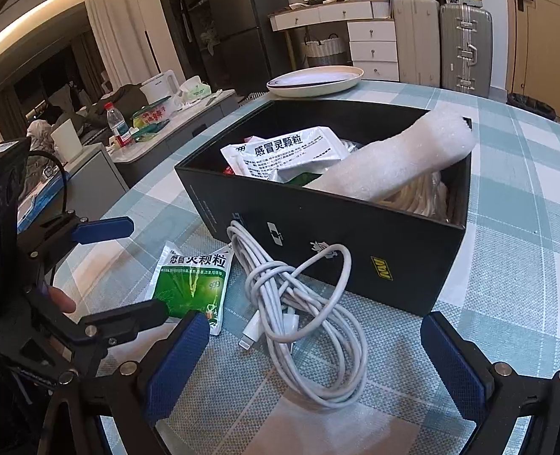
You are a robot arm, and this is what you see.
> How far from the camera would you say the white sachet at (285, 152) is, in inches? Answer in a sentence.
The estimated depth of the white sachet at (285, 152) from the camera is 7 in.
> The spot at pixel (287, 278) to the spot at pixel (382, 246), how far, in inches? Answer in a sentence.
The spot at pixel (382, 246) lies at a distance from the spot at pixel (287, 278) of about 2 in.
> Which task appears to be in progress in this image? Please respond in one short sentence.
The gripper appears to be handling a bundled white cable beside a box of assorted items.
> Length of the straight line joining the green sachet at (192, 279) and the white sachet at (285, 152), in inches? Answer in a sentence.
The 3D distance between the green sachet at (192, 279) and the white sachet at (285, 152) comes to 4 in.
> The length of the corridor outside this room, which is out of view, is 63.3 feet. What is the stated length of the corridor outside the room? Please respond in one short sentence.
The corridor is stated to be 63.3 feet long.
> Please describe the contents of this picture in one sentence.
A dark gripper with blue-edged parts is positioned over a table with a checked covering, on which a coiled white cable and a green and white sachet lie beside a filled black box, with household furniture in the background.
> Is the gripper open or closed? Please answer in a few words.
The gripper is open.
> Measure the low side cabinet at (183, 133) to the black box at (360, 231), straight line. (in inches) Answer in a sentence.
From the low side cabinet at (183, 133) to the black box at (360, 231) it is 38 in.
